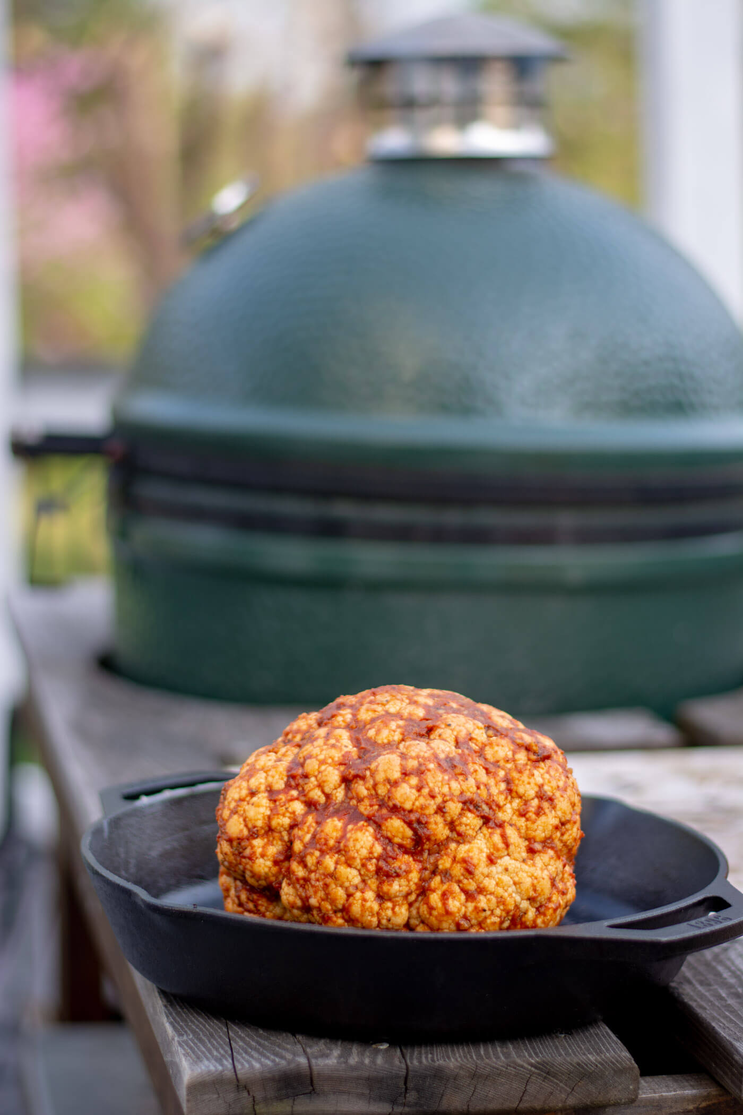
If you measured straight from the roasted cauliflower near column 401, row 820 to the metal chimney cap near column 461, row 41 with a ruler, what would you get?
A. 30 in
B. 14 in

A

Q: distance between the skillet rim near column 432, row 934 and the skillet handle near column 154, row 786?
A. 9 in
B. 26 in
C. 15 in

A

I need the length of the skillet rim.
A. 34 in
B. 16 in
C. 24 in
D. 11 in

D

